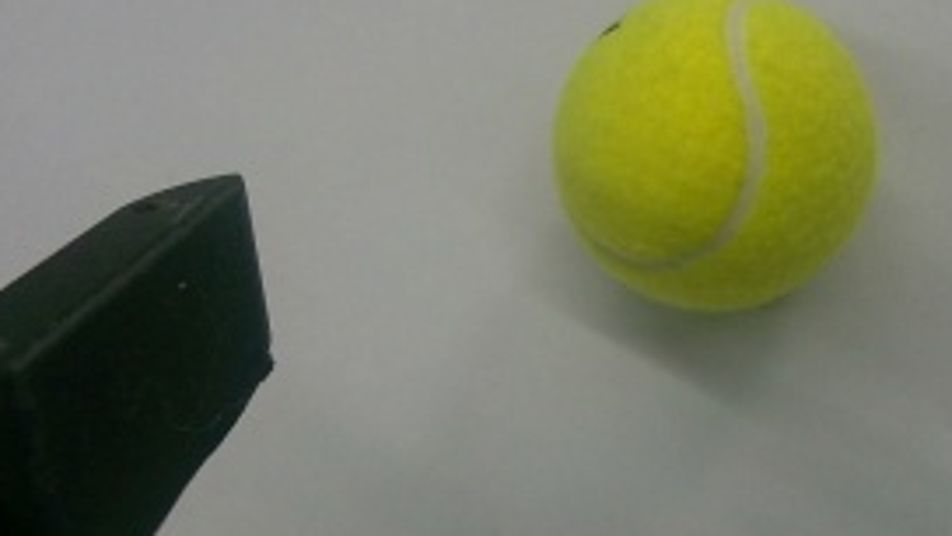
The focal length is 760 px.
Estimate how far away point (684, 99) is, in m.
0.130
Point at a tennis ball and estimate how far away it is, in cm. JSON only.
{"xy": [715, 134], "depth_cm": 12.8}
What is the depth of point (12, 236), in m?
0.244
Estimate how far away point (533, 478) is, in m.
0.174
